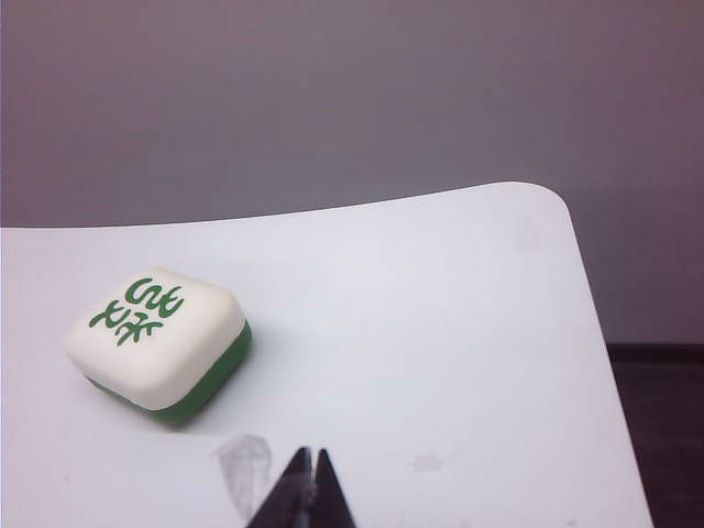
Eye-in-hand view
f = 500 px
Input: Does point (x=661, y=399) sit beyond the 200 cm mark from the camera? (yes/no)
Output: No
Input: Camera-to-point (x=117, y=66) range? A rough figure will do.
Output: 72 cm
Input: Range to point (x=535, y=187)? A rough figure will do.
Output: 44 cm
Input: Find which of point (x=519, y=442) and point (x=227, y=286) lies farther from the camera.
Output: Point (x=227, y=286)
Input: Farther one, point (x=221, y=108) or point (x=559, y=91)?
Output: Point (x=221, y=108)
